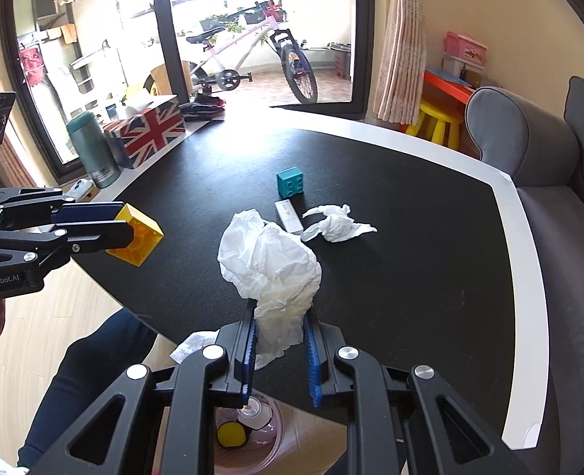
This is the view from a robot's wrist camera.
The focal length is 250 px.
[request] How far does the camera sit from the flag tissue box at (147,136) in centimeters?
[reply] The flag tissue box at (147,136) sits about 42.5 cm away.
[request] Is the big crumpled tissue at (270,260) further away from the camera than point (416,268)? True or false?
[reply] false
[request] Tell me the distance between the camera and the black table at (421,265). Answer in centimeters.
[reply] Depth: 26.7 cm.
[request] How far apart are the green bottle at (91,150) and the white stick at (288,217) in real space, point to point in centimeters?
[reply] Around 39.4 cm, point to point.
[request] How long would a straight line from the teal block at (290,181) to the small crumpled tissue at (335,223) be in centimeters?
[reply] Approximately 9.0 cm.
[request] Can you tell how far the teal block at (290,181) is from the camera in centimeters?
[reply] Somewhere near 32.4 cm.
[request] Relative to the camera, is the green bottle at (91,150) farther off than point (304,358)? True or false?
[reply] true
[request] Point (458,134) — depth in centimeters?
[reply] Its depth is about 113.8 cm.
